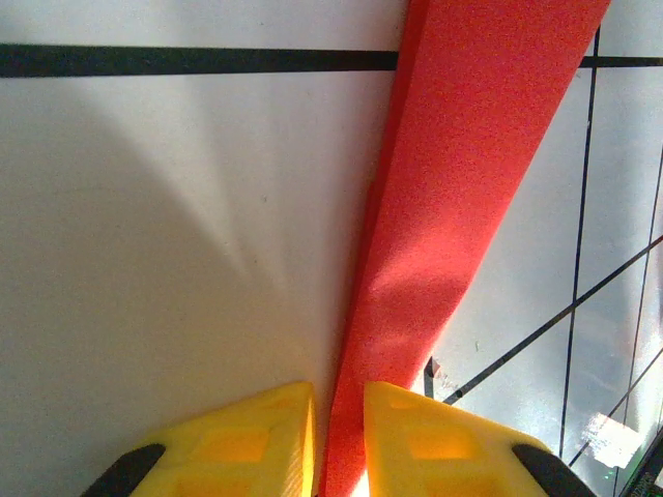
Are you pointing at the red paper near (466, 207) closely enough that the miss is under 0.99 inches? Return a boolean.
False
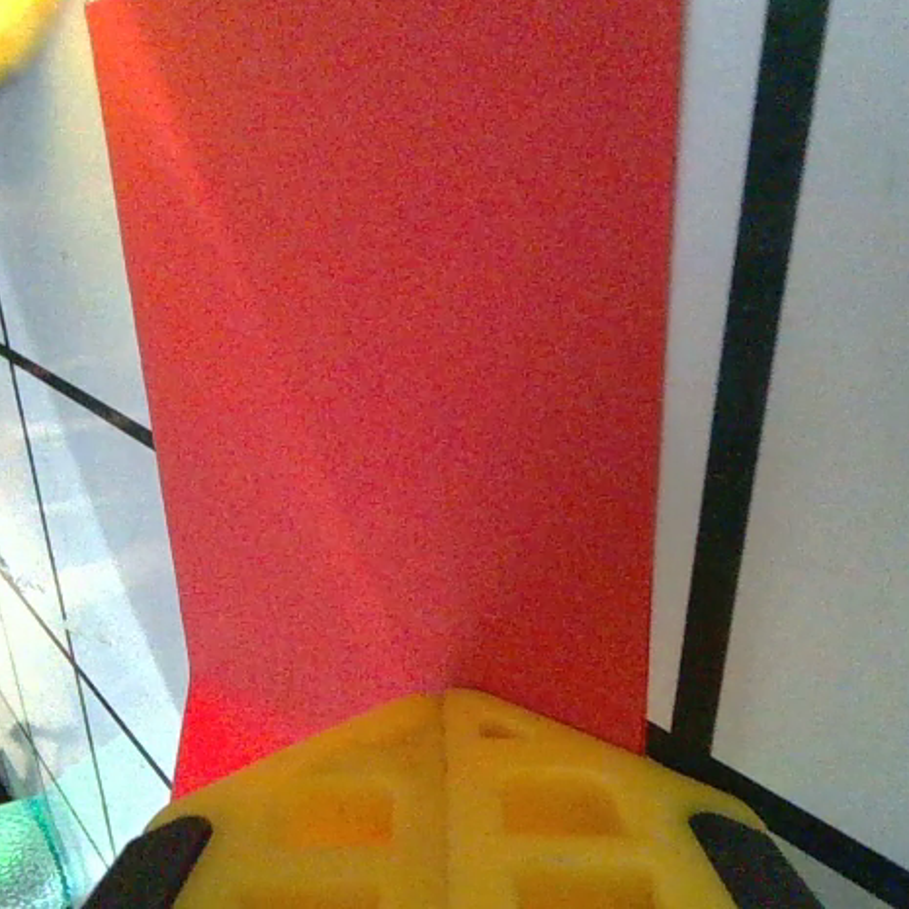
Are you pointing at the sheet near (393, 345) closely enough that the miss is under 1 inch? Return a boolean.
False
